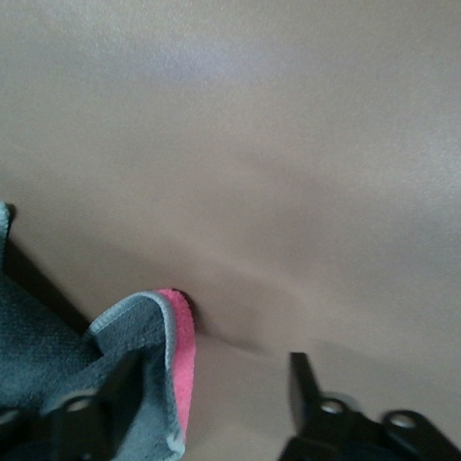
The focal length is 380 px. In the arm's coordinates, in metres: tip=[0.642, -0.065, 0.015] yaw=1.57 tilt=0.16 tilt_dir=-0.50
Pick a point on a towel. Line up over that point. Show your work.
Towel: pixel (3, 351)
Spot straight below the gripper: (223, 347)
Gap right in the picture ~ -0.087 m
Gap up in the picture ~ 0.015 m
Picture right, in the arm's axes = (cos(yaw), sin(yaw)) = (cos(1.57), sin(1.57)) = (0.001, 1.000)
Picture up, in the arm's axes = (-sin(yaw), cos(yaw)) = (-1.000, 0.001)
Move = gap right * picture right + gap up * picture up = -0.087 * (0.001, 1.000) + 0.015 * (-1.000, 0.001) = (-0.015, -0.087) m
Target = tip + move = (0.642, -0.065) + (-0.015, -0.087) = (0.627, -0.152) m
Distance to move = sqrt((-0.015)**2 + (-0.087)**2) = 0.088 m
Already lined up (within 0.02 m)? 0.088 >= 0.02, so no
